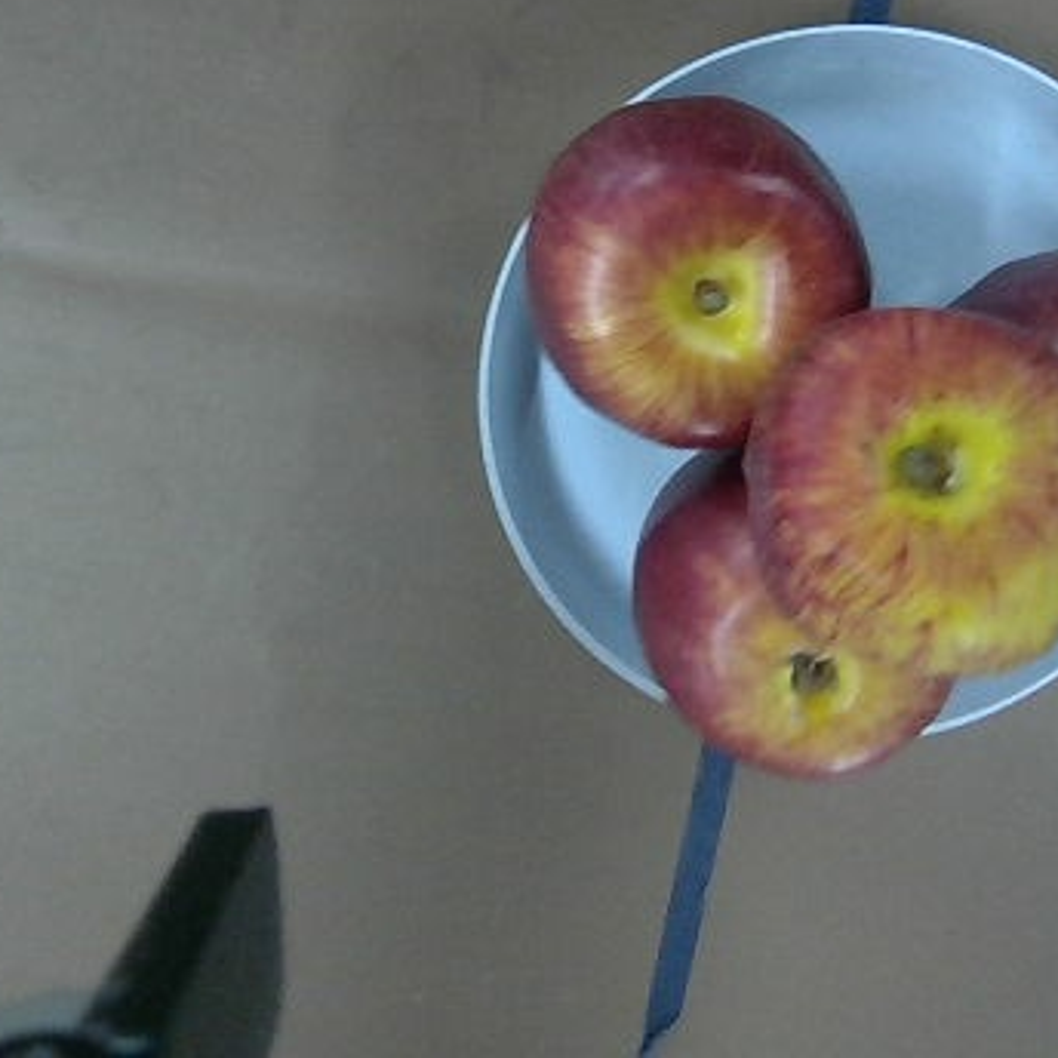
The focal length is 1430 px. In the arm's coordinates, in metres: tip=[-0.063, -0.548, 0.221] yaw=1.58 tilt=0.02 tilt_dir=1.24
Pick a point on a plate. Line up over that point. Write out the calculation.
Plate: at (973, 164)
Where the gripper would land: (636, 462)
Error right in the image ≈ 0.085 m
Error up in the image ≈ 0.074 m
Image right, in the arm's axes = (cos(yaw), sin(yaw)) = (cos(1.58), sin(1.58)) = (-0.009, 1.000)
Image up, in the arm's axes = (-sin(yaw), cos(yaw)) = (-1.000, -0.009)
Move = error right × image right + error up × image up = 0.085 × (-0.009, 1.000) + 0.074 × (-1.000, -0.009) = (-0.075, 0.084) m
Goal = tip + move = (-0.063, -0.548) + (-0.075, 0.084) = (-0.138, -0.464) m
Length of the move = √((-0.075)² + 0.084²) = 0.113 m
Lined up before the move (within 0.02 m)? 0.113 ≥ 0.02, so no
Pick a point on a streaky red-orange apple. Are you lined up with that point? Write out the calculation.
Streaky red-orange apple: at (693, 241)
Where the gripper would land: (636, 462)
Error right in the image ≈ 0.010 m
Error up in the image ≈ 0.060 m
Image right, in the arm's axes = (cos(yaw), sin(yaw)) = (cos(1.58), sin(1.58)) = (-0.009, 1.000)
Image up, in the arm's axes = (-sin(yaw), cos(yaw)) = (-1.000, -0.009)
Move = error right × image right + error up × image up = 0.010 × (-0.009, 1.000) + 0.060 × (-1.000, -0.009) = (-0.060, 0.009) m
Goal = tip + move = (-0.063, -0.548) + (-0.060, 0.009) = (-0.123, -0.539) m
Length of the move = √((-0.060)² + 0.009²) = 0.061 m
Lined up (within 0.02 m)? 0.061 ≥ 0.02, so no
